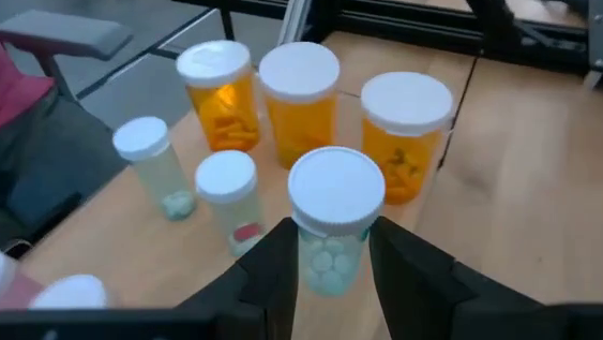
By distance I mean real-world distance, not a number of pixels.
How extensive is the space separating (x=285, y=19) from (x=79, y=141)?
43.2cm

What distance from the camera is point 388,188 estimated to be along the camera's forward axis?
204mm

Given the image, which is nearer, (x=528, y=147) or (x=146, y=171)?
(x=146, y=171)

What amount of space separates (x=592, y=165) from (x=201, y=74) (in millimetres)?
311

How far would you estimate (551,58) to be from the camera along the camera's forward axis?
14.15 inches

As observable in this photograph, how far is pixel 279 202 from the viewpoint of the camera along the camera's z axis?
22.0 cm

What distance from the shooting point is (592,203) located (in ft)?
0.824

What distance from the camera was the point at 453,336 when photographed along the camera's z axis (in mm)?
61

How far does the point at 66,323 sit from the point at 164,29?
102.49 inches

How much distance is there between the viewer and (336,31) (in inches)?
18.52

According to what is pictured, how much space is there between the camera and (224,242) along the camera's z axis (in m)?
0.202

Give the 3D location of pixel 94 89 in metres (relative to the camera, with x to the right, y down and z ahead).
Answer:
(-1.116, -0.435, 1.891)

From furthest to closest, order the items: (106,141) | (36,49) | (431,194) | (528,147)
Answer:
1. (36,49)
2. (106,141)
3. (528,147)
4. (431,194)

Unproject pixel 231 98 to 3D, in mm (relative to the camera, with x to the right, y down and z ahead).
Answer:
(-43, -45, 218)

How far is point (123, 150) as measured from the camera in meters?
0.170

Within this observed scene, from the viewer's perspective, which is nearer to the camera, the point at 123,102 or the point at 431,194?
the point at 431,194

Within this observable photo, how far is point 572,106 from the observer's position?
32.8 cm

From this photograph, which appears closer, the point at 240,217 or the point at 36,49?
the point at 240,217

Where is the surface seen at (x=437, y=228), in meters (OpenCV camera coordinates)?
(0.099, 0.043, 0.248)

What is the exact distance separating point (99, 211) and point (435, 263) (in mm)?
220

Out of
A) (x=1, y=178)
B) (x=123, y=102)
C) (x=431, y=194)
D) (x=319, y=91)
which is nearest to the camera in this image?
(x=319, y=91)

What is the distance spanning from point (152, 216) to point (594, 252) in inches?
11.49

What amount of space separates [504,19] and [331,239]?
1.235ft
